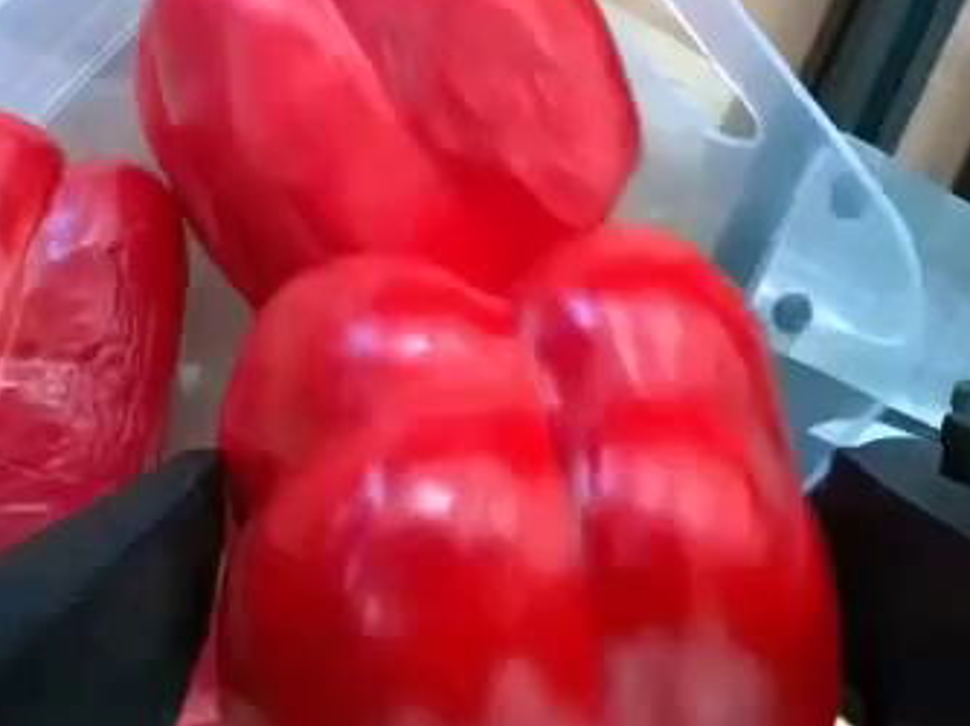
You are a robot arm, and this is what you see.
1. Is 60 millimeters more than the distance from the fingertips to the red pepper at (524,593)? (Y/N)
Y
